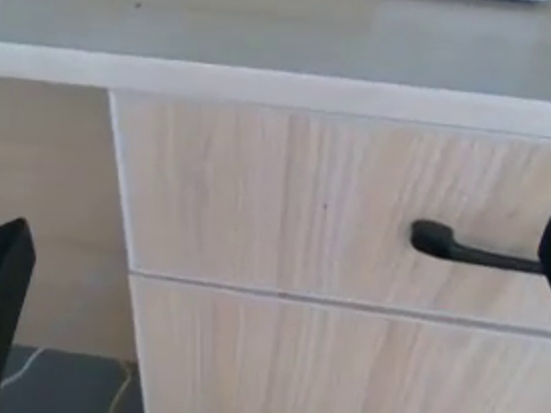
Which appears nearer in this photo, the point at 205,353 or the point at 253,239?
the point at 253,239

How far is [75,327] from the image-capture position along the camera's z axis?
1265mm

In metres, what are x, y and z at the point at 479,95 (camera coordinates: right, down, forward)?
(0.085, -0.045, 0.282)

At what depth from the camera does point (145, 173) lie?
12.45 inches

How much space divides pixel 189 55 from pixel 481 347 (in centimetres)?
23.0

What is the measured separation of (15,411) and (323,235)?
109.2cm

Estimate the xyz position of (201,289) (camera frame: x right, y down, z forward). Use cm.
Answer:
(-4.1, 4.7, 36.9)

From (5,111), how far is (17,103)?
0.100ft

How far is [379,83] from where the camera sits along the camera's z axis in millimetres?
282

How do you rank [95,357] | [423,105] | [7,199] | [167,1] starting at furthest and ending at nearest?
[95,357], [7,199], [167,1], [423,105]

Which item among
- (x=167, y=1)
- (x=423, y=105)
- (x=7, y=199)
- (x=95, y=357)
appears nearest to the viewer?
(x=423, y=105)

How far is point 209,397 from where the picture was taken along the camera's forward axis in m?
0.448

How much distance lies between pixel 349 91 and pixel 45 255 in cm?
96.6

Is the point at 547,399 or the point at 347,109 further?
the point at 547,399

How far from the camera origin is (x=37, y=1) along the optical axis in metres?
0.339

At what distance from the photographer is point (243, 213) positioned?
325 millimetres

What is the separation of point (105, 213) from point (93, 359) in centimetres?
39.7

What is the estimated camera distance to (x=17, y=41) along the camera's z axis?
30.3 cm

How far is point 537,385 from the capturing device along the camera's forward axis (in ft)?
1.307

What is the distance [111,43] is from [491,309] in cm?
23.5

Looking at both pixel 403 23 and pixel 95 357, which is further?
pixel 95 357

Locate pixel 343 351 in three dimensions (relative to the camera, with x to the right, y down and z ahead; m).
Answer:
(0.042, 0.088, 0.394)

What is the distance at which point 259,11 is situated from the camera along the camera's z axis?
338 millimetres
